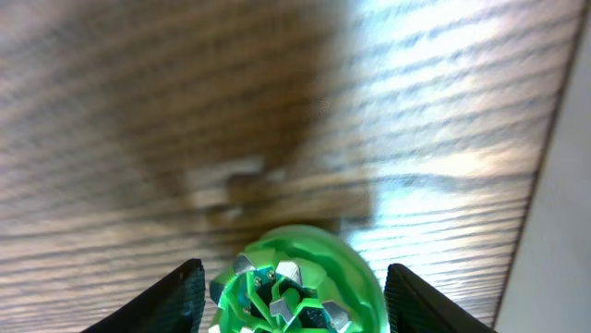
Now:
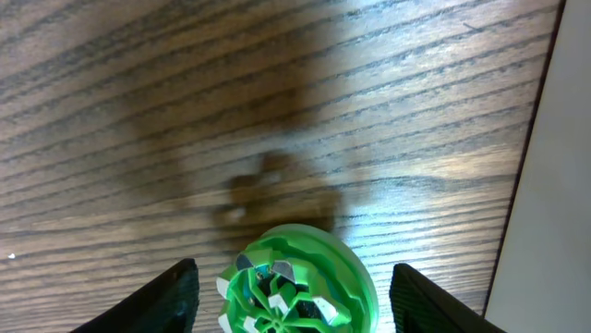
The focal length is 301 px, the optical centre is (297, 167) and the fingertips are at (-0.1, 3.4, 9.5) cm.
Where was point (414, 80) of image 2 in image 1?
[424, 69]
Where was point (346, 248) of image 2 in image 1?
[353, 251]
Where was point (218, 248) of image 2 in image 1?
[210, 252]
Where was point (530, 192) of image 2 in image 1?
[552, 192]
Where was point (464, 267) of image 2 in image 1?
[475, 272]
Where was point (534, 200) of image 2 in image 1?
[555, 203]
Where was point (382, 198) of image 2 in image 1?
[389, 199]
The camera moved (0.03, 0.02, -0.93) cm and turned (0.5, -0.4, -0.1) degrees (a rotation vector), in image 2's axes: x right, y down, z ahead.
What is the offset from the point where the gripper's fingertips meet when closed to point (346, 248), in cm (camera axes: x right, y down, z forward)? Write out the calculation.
In image 1: (353, 251)
Lens distortion: small
Without the rotation = (353, 251) rotated by (-0.5, 0.4, 0.1) degrees = (355, 254)
Shift in x = 355 − 346 = 9 px, too small to triangulate
Estimated depth ≈ 9.9 cm
Right of the camera = (x − centre x) × depth ÷ focal length = (346 − 297) × 9.9 ÷ 301 = 1.6 cm
Down from the camera = (y − centre y) × depth ÷ focal length = (248 − 167) × 9.9 ÷ 301 = 2.7 cm
Offset = (right, down, depth) − fingertips = (1.6, 2.7, 9.9) − (-0.1, 3.4, 9.5) = (1.7, -0.7, 0.4) cm
Is that point where the fingertips would close? maybe
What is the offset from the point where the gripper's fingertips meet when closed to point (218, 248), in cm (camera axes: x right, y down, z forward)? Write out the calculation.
In image 1: (210, 252)
Lens distortion: small
Without the rotation = (210, 252) rotated by (-0.5, 0.4, 0.1) degrees = (212, 255)
Shift in y = 255 − 248 = 7 px, too small to triangulate
Estimated depth ≈ 12.0 cm
Right of the camera = (x − centre x) × depth ÷ focal length = (218 − 297) × 12.0 ÷ 301 = -3.1 cm
Down from the camera = (y − centre y) × depth ÷ focal length = (248 − 167) × 12.0 ÷ 301 = 3.2 cm
Offset = (right, down, depth) − fingertips = (-3.1, 3.2, 12.0) − (-0.1, 3.4, 9.5) = (-3.0, -0.2, 2.5) cm
Is that point where the fingertips would close? no
